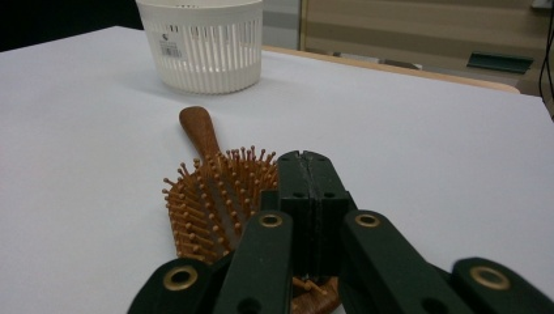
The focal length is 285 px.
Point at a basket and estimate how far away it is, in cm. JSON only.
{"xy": [202, 45], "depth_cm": 31.6}
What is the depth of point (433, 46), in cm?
127.3
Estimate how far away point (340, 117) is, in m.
0.313
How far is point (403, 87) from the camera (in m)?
0.379
